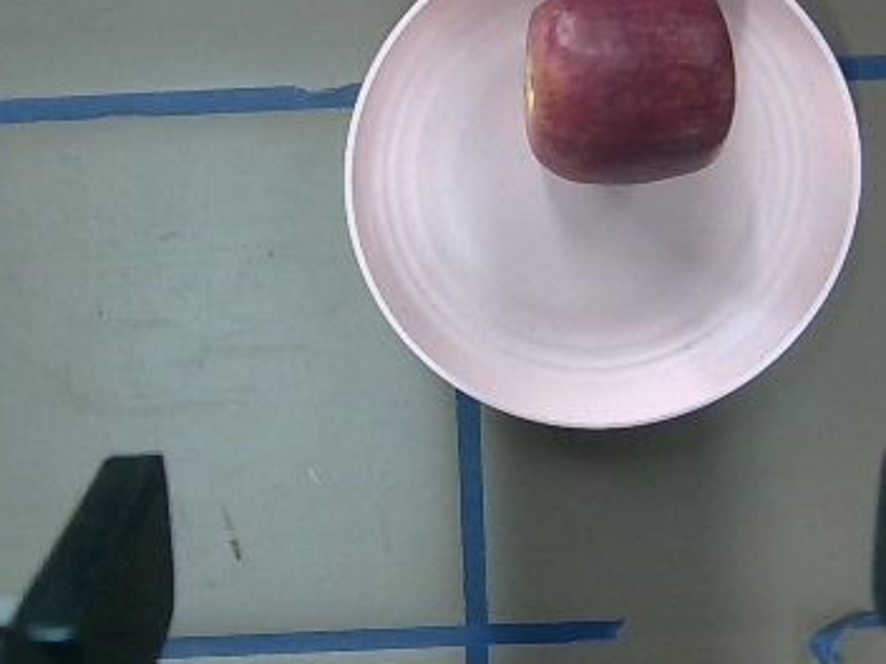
(1) How far must the arm move sideways so the gripper is aligned with the plate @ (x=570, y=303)?
Solution: Right: 3.6 centimeters.
(2) How far must the arm move sideways so the gripper is aligned with the apple?
Solution: Right: 4.7 centimeters.
(3) How far must I push the gripper forward so the fingertips line up with the apple?
Solution: 24.0 centimeters.
(4) Is the plate still farther away than 10 centimeters along the line the tool tip is pointing? (Y/N)
Solution: Y.
